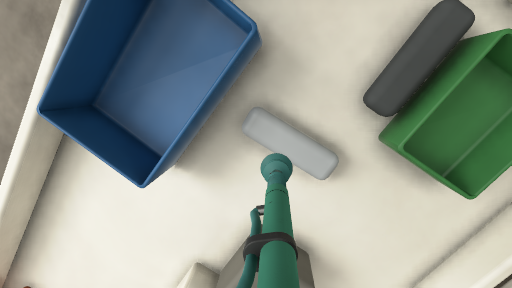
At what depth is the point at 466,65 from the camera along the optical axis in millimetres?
368

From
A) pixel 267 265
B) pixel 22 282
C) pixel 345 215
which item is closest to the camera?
pixel 267 265

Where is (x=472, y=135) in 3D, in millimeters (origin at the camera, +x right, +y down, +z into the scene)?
(447, -18, 463)

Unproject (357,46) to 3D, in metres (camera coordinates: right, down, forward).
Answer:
(0.202, -0.194, 0.447)

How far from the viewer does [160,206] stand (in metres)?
0.585

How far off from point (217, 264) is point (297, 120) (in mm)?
448

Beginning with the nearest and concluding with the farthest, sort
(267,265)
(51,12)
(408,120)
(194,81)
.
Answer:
(267,265)
(408,120)
(194,81)
(51,12)

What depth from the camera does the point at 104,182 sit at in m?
0.582

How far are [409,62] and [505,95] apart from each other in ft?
0.728

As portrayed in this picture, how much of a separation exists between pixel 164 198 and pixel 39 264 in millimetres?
484

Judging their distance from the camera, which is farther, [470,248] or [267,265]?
[470,248]

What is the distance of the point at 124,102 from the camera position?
513mm

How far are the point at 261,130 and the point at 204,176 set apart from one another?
0.651ft

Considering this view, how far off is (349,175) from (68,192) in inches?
28.53

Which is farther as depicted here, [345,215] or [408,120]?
[345,215]

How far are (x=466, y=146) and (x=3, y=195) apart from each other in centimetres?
102.2

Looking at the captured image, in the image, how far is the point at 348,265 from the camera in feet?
1.900

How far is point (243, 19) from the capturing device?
34.0 cm

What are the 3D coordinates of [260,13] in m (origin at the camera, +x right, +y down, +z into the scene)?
(0.009, -0.261, 0.448)

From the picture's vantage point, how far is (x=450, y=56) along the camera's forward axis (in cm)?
42.1

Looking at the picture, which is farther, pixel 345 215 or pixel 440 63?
pixel 345 215

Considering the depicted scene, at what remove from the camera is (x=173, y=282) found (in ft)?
2.124

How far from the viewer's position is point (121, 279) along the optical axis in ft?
2.174
